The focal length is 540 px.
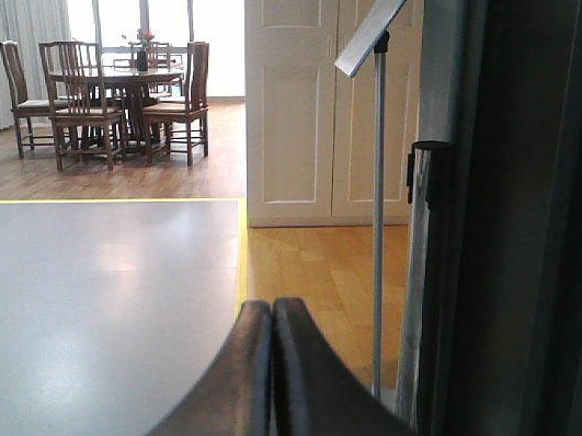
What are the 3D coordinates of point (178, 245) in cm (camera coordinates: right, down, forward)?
(-54.2, 13.5, 258.2)

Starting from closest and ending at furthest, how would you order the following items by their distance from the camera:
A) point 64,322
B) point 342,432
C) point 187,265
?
point 342,432
point 64,322
point 187,265

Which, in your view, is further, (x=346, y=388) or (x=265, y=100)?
(x=265, y=100)

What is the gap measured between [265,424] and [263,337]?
0.02m

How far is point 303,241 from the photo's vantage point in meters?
2.60

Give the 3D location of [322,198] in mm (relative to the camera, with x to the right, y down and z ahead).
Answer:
(160, -97, 2765)

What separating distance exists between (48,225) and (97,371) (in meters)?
1.41

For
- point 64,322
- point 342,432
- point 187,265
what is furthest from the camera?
point 187,265

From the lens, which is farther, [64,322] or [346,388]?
[64,322]

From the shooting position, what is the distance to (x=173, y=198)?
3.23 m

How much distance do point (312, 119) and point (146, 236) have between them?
3.319ft

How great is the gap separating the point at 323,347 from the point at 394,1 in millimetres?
1087

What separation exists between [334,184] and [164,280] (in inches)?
39.12

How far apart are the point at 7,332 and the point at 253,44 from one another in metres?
1.58

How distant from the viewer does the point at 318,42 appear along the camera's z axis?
2.51m

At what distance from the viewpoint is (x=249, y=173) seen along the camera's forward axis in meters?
2.72

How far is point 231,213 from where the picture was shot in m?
2.99

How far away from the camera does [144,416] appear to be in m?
1.52

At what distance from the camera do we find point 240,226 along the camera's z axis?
2.80 meters

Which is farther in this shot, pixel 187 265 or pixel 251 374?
pixel 187 265

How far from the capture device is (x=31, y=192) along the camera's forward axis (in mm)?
3374

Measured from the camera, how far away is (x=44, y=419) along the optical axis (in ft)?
4.94

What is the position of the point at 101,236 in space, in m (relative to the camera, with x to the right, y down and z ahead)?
(-0.956, 0.092, 2.709)
